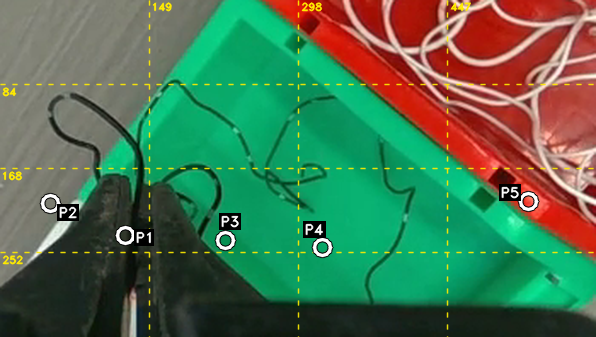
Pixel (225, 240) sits 383 mm from the camera.
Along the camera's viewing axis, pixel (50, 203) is 419 mm out.
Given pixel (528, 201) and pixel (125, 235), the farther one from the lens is pixel (528, 201).
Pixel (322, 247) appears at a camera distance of 375 mm.
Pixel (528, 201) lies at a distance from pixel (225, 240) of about 160 mm.
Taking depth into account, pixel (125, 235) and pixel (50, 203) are 333 mm apart.
